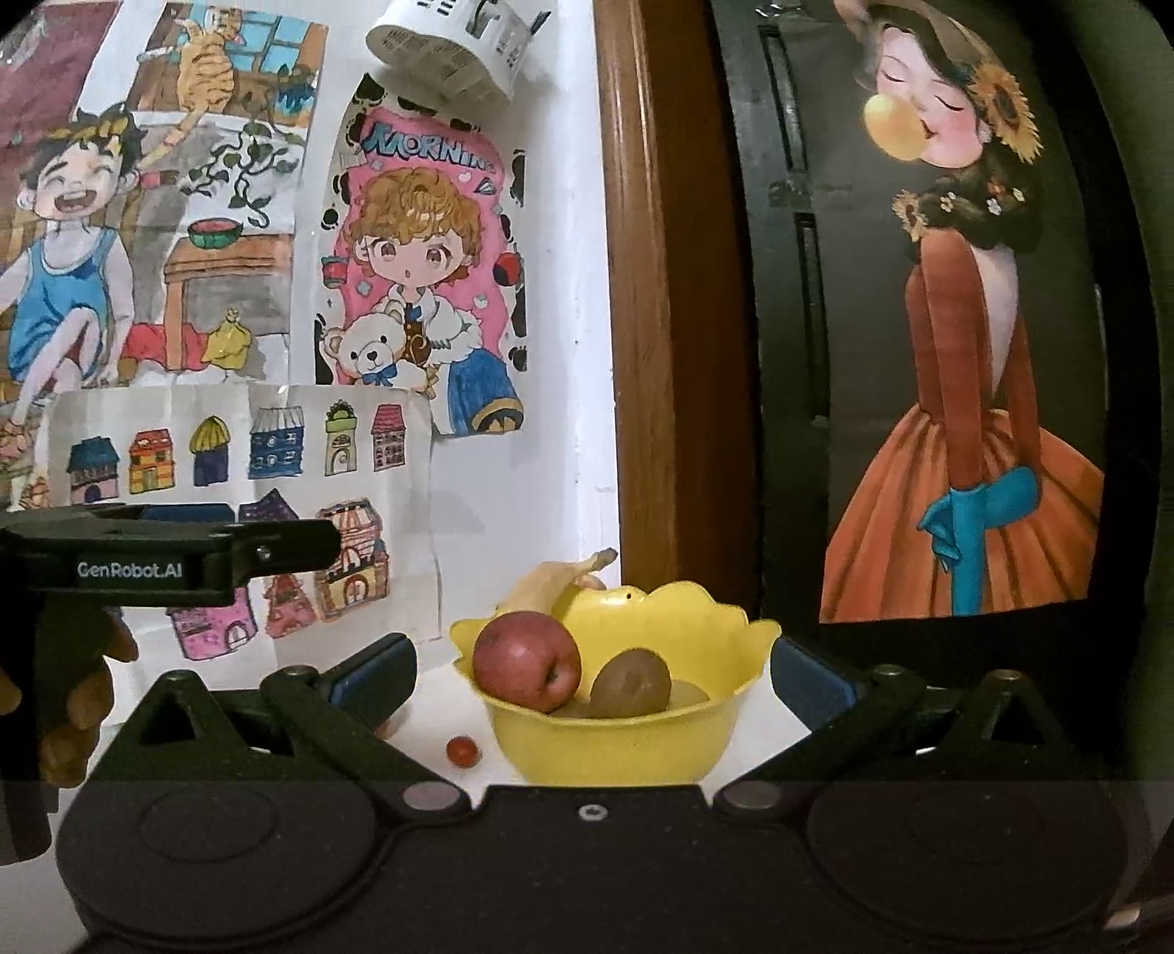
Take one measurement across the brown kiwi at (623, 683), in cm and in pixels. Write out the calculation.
Real size ≈ 4.6 cm
Edges: (593, 683), (671, 683)
Size in the image = 671 - 593 = 78 px
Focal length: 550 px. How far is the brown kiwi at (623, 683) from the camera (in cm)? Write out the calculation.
Depth = focal length × real size / size in the image = 550 × 4.6 / 78 = 32.4 cm
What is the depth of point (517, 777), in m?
0.358
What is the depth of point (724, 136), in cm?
70.3
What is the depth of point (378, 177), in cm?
44.7
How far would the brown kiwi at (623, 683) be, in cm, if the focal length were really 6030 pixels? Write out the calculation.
Depth = focal length × real size / size in the image = 6030 × 4.6 / 78 = 355.6 cm
